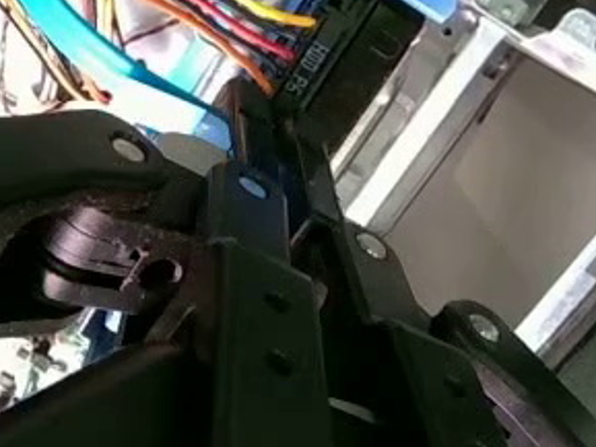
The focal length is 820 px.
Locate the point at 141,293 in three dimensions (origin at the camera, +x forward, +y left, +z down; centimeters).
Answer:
(11.2, 2.2, 1.0)

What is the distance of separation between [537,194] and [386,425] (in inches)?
6.15

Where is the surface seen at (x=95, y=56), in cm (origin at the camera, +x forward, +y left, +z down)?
(14.8, 3.8, -3.1)

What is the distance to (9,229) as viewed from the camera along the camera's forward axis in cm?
9.3

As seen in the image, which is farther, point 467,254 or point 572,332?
point 467,254

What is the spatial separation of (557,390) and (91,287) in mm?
67

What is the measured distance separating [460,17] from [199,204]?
0.08m

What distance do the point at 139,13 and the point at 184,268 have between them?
20.3 centimetres

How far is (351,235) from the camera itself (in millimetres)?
131

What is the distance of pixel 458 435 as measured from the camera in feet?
0.30

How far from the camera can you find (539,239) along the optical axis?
224 mm

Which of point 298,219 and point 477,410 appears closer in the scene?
point 477,410

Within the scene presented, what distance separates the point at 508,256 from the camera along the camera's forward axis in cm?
23.7

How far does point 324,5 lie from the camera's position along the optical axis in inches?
6.09

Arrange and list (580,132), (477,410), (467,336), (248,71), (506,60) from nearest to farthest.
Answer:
(477,410) → (467,336) → (248,71) → (580,132) → (506,60)

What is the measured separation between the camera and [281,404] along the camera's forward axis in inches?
3.15

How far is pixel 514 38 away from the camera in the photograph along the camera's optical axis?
162 millimetres

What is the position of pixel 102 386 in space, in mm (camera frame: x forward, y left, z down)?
(81, 20, 16)

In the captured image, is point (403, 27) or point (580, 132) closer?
point (403, 27)

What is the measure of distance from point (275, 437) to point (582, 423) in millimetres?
58

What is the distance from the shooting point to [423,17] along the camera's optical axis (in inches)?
6.25

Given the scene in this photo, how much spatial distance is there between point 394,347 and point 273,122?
6.2 centimetres

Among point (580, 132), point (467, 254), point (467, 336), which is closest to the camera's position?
point (467, 336)
